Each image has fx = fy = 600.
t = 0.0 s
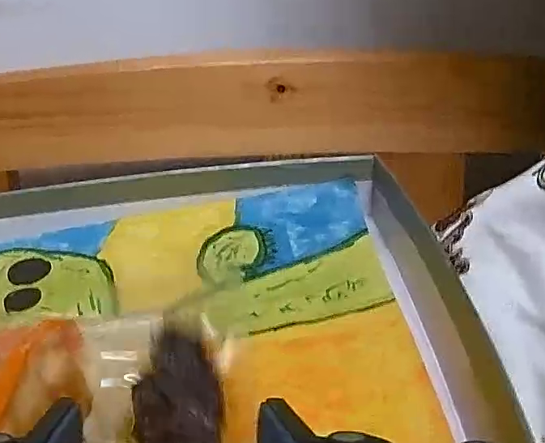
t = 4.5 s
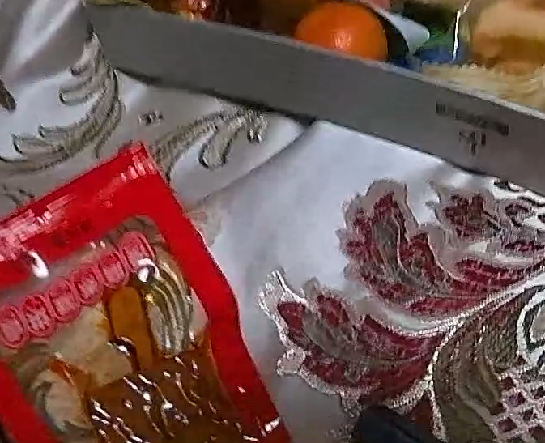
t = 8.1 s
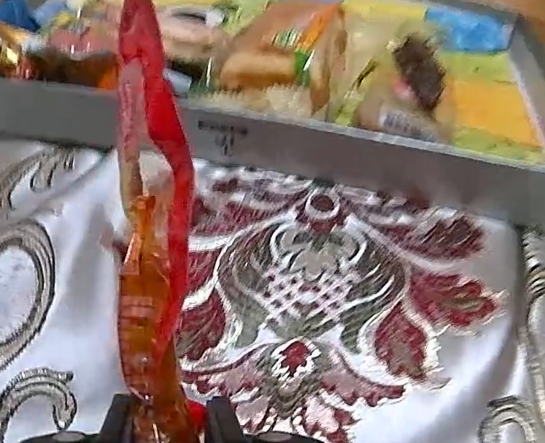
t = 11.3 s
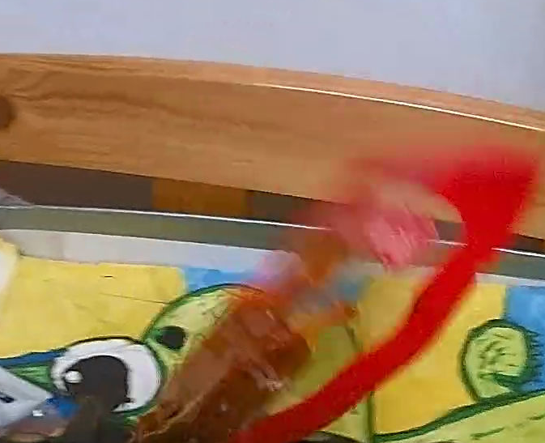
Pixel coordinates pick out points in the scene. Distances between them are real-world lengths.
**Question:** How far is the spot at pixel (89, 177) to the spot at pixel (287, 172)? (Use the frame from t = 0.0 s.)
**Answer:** 0.110 meters

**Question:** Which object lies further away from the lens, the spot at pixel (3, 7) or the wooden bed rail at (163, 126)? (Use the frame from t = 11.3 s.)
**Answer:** the spot at pixel (3, 7)

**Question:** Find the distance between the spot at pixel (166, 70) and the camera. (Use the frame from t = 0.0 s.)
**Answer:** 0.307 meters

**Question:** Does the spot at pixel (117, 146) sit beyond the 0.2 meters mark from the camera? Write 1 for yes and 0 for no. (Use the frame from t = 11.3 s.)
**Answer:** 1

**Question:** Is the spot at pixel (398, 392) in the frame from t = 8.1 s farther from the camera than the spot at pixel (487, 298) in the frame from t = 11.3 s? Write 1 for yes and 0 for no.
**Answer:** 0

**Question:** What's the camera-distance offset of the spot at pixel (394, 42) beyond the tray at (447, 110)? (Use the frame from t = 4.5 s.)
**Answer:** 0.033 meters

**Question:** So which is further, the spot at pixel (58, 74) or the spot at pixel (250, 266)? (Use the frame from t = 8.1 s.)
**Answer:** the spot at pixel (58, 74)

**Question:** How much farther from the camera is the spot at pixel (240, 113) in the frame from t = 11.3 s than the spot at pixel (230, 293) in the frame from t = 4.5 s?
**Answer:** 0.096 meters

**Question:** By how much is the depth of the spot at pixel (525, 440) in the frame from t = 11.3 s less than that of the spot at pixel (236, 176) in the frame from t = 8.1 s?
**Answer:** 0.060 meters

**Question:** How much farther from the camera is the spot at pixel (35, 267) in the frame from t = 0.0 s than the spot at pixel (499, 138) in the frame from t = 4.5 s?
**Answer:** 0.127 meters

